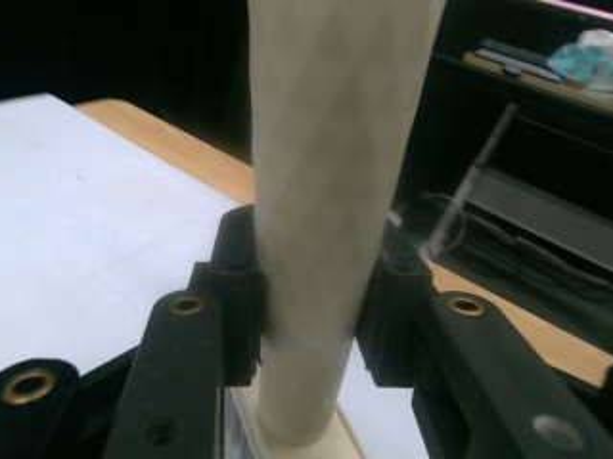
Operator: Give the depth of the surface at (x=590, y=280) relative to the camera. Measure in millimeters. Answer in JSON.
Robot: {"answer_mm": 1679}
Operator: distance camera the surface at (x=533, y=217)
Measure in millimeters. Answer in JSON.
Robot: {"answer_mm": 1513}
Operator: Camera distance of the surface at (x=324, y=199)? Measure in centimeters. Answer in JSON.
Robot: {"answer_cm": 6.7}
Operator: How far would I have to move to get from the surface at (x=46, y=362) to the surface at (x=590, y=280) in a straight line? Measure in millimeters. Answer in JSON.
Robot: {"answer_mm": 1972}
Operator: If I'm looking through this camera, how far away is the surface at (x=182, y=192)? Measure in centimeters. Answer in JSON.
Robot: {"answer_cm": 37.5}
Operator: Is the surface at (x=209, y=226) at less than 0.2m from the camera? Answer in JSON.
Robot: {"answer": false}
